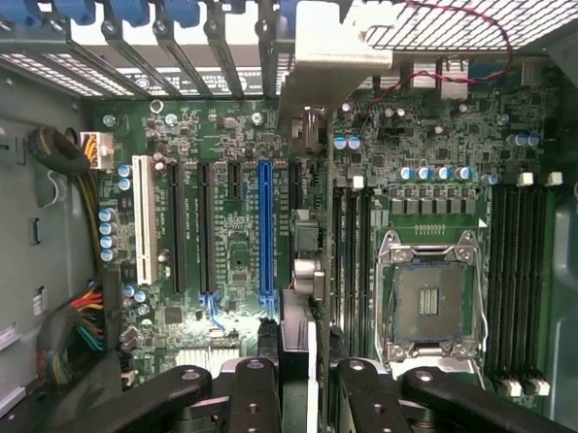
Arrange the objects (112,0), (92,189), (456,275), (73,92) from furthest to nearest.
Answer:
(456,275)
(92,189)
(73,92)
(112,0)

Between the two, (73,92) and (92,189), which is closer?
(73,92)

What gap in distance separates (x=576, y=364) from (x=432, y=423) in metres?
0.23

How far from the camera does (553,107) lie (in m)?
0.27

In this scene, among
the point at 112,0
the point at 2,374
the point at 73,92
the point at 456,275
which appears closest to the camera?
the point at 112,0

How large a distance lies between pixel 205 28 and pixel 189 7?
0.040ft

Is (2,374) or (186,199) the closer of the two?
(2,374)

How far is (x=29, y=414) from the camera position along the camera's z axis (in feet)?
0.57

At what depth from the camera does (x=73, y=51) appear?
0.16 m

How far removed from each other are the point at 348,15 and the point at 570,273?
232 mm

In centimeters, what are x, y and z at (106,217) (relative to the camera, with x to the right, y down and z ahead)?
(-12.3, 0.1, 25.4)

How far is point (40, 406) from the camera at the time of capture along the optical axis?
180 millimetres

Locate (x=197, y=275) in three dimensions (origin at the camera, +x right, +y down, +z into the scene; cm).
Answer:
(-6.4, 4.1, 26.6)

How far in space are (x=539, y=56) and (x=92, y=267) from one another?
317 mm

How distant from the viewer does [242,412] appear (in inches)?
3.21

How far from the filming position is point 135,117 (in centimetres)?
25.6

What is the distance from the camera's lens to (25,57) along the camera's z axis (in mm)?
164

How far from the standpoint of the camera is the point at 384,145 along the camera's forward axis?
265 millimetres

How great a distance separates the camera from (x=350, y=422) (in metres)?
0.08

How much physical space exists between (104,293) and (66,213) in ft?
0.18

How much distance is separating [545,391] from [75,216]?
0.34m

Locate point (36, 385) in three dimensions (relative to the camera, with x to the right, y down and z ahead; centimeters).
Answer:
(-13.2, 8.9, 19.5)

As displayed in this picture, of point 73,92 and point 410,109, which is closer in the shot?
point 73,92
